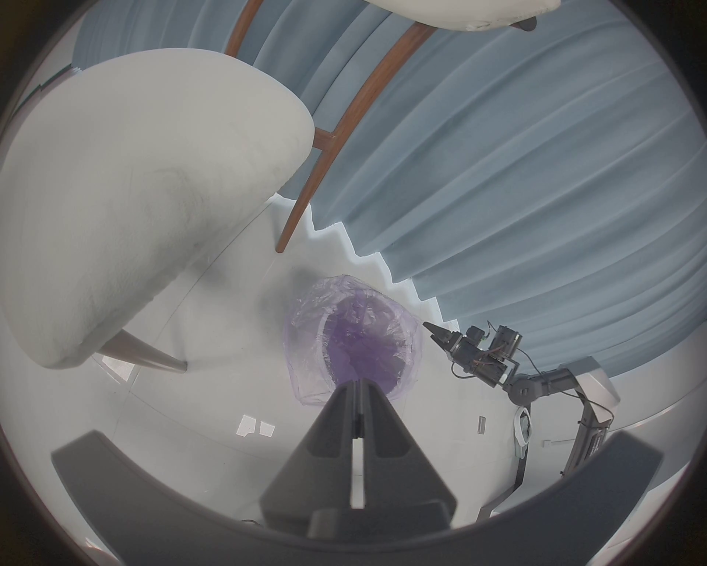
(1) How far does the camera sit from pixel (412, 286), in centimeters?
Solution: About 86.9 centimeters.
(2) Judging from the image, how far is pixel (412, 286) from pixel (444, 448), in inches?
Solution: Just about 30.9 inches.
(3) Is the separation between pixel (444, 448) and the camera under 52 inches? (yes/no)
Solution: yes
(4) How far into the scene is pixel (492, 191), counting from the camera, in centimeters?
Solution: Roughly 43.7 centimeters from the viewpoint.
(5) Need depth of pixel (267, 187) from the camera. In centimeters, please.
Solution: 12.1 centimeters or so.
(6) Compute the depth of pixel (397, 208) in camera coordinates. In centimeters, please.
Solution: The camera is 54.0 centimeters from pixel (397, 208).
